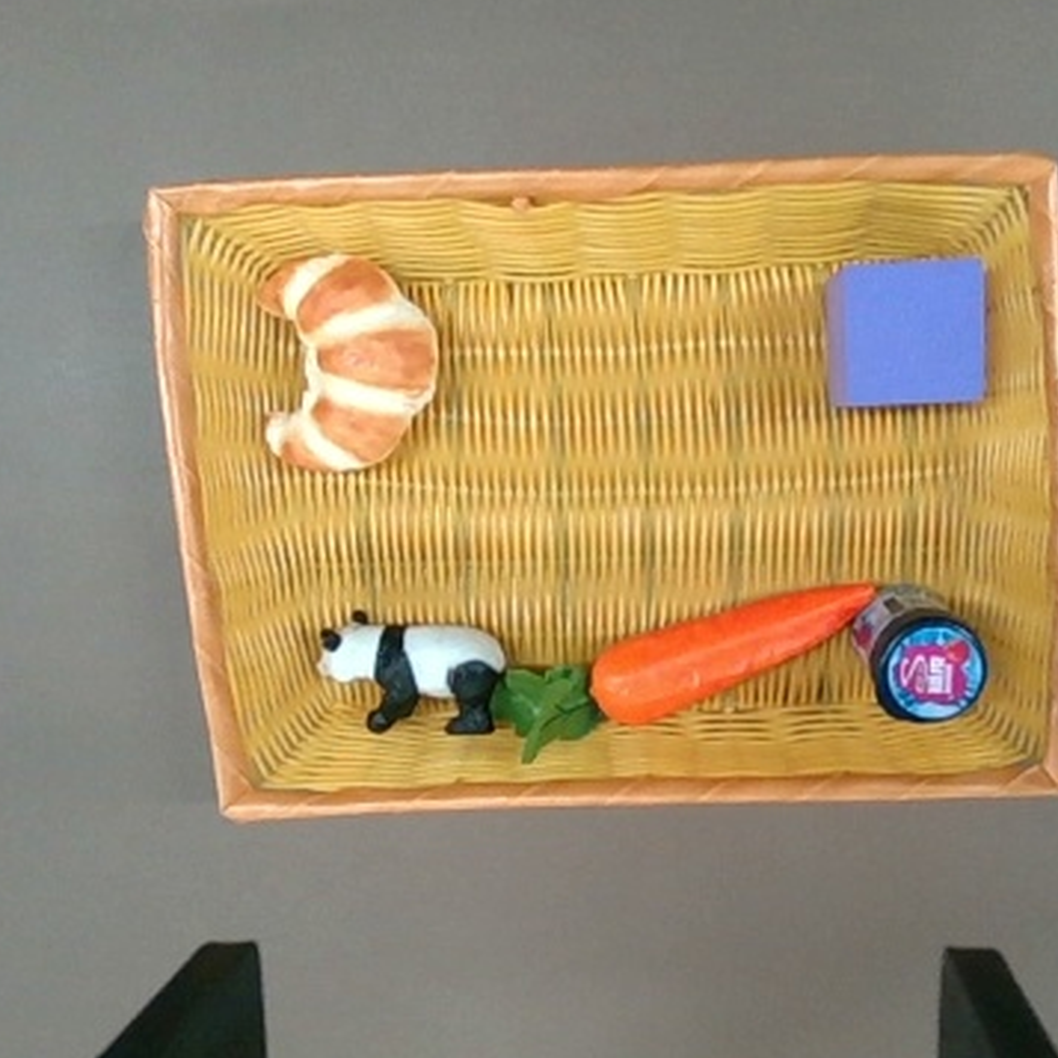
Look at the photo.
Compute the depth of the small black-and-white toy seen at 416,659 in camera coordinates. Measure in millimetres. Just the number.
552

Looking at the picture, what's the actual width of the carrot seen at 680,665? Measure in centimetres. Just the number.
3.6

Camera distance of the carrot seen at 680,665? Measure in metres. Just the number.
0.550

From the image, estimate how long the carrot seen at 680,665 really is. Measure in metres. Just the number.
0.139

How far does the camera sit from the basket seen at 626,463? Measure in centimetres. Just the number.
56.9

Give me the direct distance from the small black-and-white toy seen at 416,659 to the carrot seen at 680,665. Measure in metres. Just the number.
0.127

